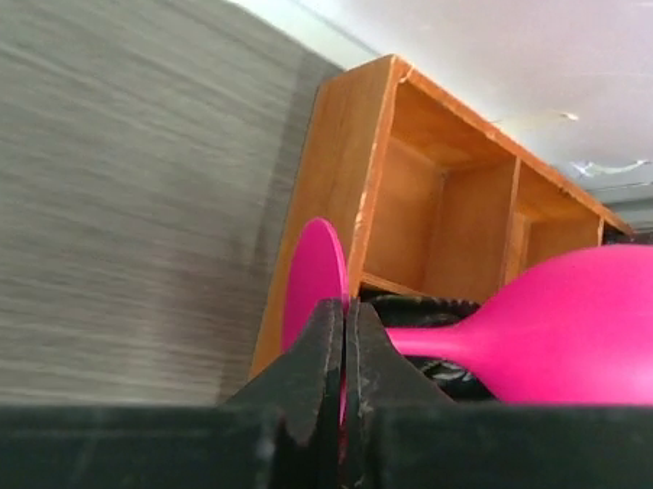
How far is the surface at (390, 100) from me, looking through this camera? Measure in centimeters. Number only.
21.8
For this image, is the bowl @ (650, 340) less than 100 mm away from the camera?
no
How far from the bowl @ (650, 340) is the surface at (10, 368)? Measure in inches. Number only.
7.8
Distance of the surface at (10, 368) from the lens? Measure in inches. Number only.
7.1
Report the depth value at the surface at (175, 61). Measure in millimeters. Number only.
219
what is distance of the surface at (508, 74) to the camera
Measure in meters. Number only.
0.296
